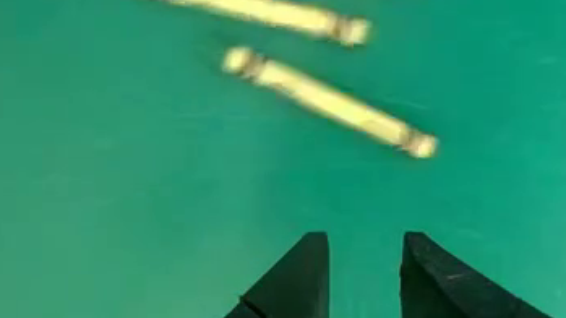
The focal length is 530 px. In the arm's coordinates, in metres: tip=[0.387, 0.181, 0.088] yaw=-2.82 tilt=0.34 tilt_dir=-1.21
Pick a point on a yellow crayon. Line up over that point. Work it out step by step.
Yellow crayon: pixel (247, 64)
Spot straight below the gripper: (353, 220)
Gap right in the image: about -0.038 m
Gap up in the image: about 0.055 m
Image right, in the arm's axes = (cos(yaw), sin(yaw)) = (cos(-2.82), sin(-2.82)) = (-0.949, -0.316)
Image up, in the arm's axes = (-sin(yaw), cos(yaw)) = (0.316, -0.949)
Move = gap right * image right + gap up * image up = -0.038 * (-0.949, -0.316) + 0.055 * (0.316, -0.949) = (0.053, -0.040) m
Target = tip + move = (0.387, 0.181) + (0.053, -0.040) = (0.440, 0.141) m
Distance to move = sqrt(0.053^2 + (-0.040)^2) = 0.066 m
Lined up already (within 0.02 m)? 0.066 >= 0.02, so no
